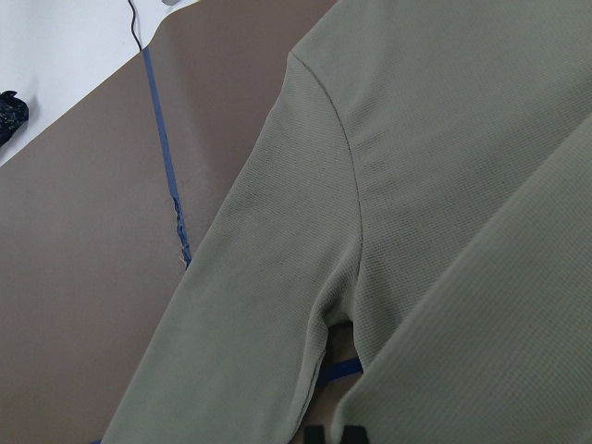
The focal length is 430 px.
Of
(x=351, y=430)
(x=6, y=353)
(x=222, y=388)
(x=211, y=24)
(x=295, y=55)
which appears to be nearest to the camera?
(x=351, y=430)

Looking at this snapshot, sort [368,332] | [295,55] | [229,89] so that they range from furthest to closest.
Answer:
[229,89] → [295,55] → [368,332]

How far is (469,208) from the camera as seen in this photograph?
282 mm

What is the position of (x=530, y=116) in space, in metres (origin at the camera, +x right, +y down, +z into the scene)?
(0.150, -0.067, 0.274)

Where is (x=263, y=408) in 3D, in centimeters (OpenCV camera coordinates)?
(-2.6, 14.4, 32.7)

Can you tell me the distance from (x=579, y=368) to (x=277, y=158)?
25.8cm

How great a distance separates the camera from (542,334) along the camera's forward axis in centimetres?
19.2

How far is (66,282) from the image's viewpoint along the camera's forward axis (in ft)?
1.59

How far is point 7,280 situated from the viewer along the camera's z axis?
0.55 metres

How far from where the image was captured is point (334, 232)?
1.076 ft

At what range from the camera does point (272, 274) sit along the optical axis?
1.142ft

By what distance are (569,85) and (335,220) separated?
17.6 cm

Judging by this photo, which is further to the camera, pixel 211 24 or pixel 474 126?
pixel 211 24

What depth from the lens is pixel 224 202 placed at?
387 millimetres

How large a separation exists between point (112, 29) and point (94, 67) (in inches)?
2.88

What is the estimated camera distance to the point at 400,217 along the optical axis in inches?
11.98

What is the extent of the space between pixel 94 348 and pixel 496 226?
40.4 cm

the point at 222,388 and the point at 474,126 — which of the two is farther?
the point at 222,388

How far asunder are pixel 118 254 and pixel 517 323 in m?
0.38

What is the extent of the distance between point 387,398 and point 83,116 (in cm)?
50.8

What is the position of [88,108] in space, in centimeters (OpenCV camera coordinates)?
(-26.0, -13.9, 53.2)

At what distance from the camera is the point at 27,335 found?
0.50 meters

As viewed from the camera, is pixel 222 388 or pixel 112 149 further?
pixel 112 149
